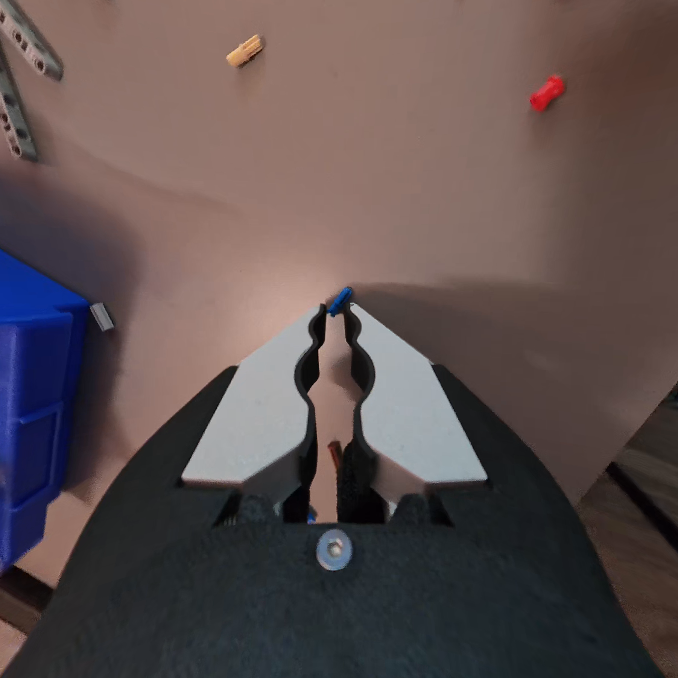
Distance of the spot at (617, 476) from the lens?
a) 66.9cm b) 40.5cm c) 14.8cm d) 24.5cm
a
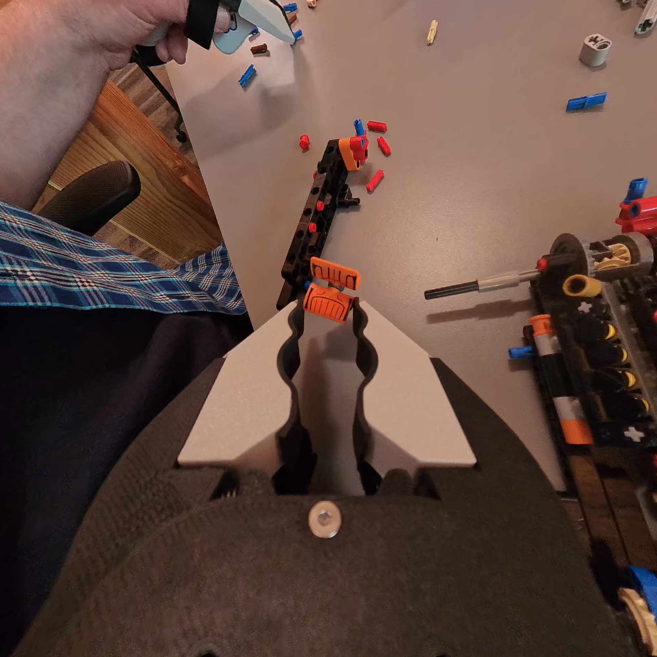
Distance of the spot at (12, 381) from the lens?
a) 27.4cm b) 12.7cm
b
